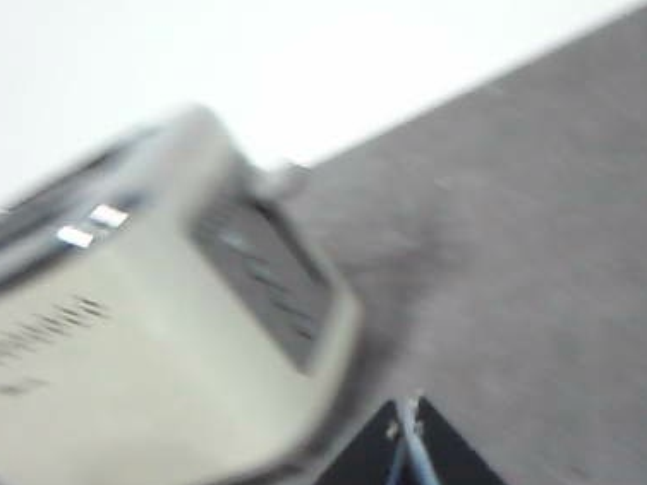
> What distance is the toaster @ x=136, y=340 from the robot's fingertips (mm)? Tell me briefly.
Right now, the toaster @ x=136, y=340 is 294mm from the gripper tips.
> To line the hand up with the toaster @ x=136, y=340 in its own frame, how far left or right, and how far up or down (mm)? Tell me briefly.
Go 134mm to the left and 100mm down.
